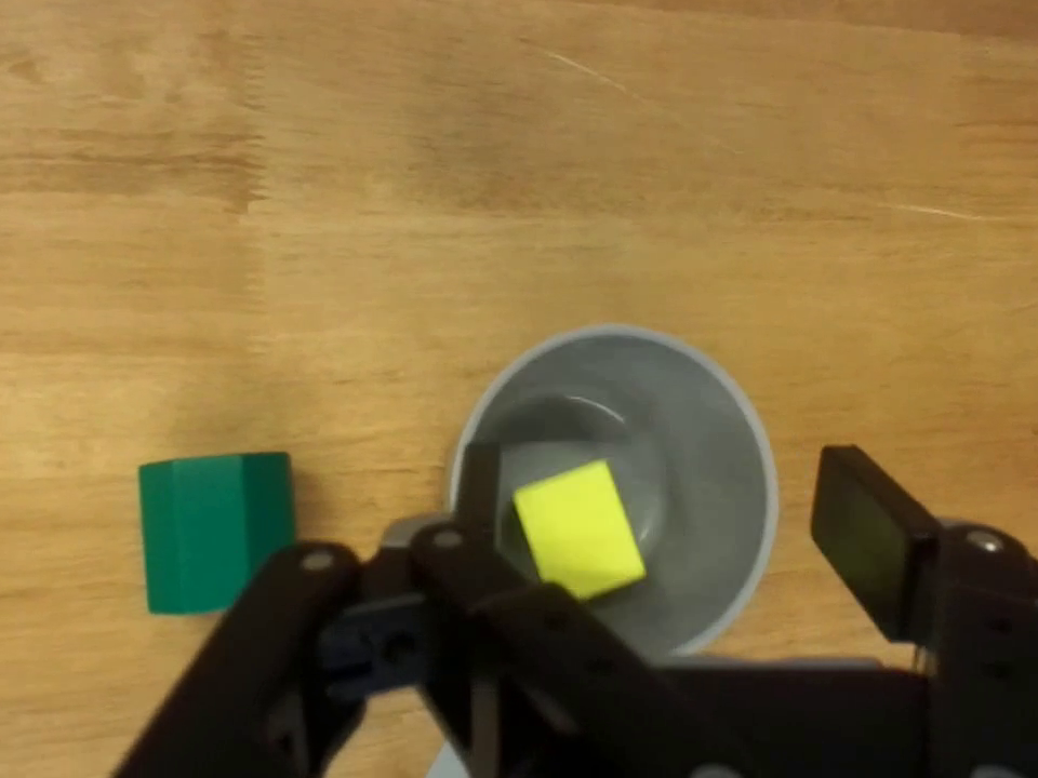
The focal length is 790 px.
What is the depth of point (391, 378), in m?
0.246
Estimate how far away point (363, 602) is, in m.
0.113
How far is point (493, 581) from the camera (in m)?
0.108
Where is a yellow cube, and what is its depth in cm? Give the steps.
Position in the image: (570, 509)
Edges: (557, 475), (600, 593)
Size in pixels = √((600 − 557)² + (593 − 475)²) = 126 px
Real size ≈ 3.4 cm
Depth = focal length × real size ÷ size in pixels = 790 × 3.4 ÷ 126 = 21.3 cm
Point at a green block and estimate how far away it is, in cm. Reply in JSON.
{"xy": [214, 498], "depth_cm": 19.6}
